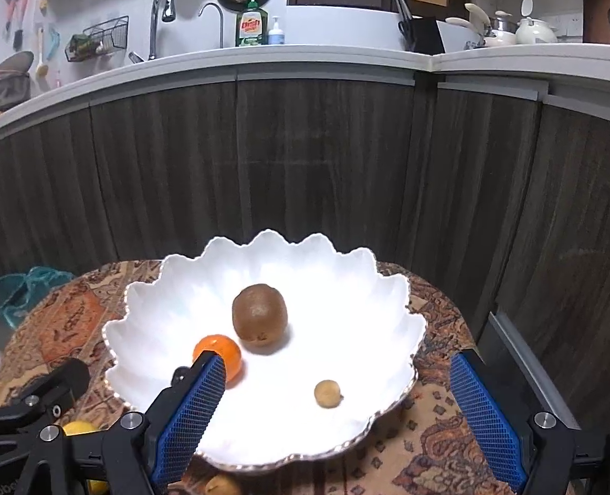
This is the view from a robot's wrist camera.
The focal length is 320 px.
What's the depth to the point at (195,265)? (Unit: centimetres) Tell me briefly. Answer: 36.0 cm.
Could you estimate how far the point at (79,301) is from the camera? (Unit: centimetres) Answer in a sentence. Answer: It's about 37.3 cm away.
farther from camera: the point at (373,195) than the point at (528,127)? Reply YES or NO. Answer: YES
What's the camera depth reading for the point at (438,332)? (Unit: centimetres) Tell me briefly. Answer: Roughly 32.6 cm from the viewpoint.
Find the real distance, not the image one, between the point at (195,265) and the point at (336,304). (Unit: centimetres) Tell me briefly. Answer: Estimated: 16.7 cm.
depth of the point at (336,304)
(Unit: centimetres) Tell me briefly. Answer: About 34.4 cm from the camera.
